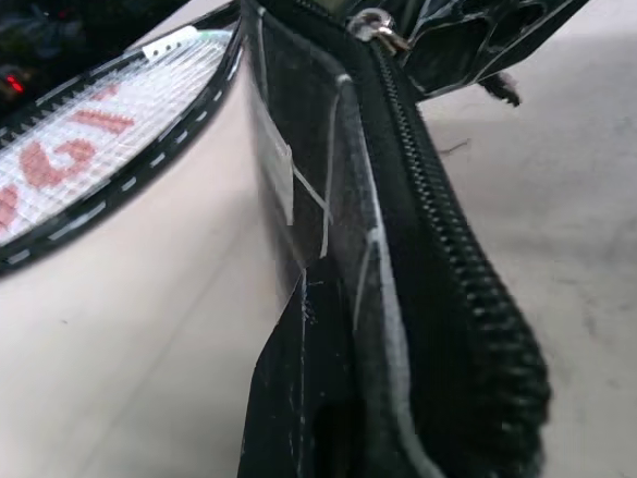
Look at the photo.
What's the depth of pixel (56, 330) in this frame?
approx. 24.6 cm

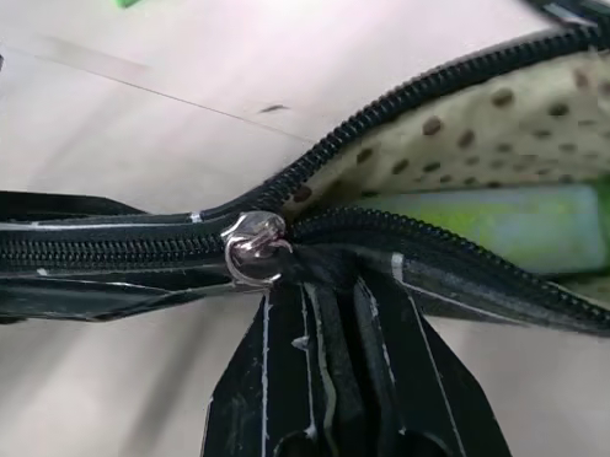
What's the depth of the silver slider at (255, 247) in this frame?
approx. 8.6 cm

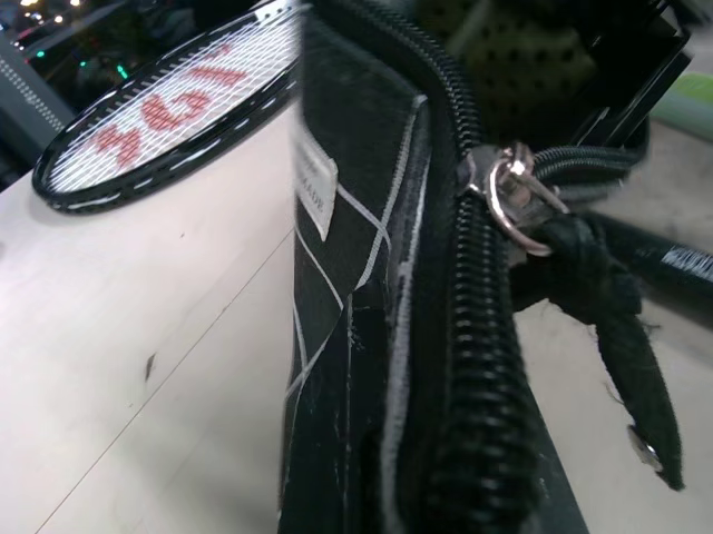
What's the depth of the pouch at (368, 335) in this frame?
approx. 7.2 cm

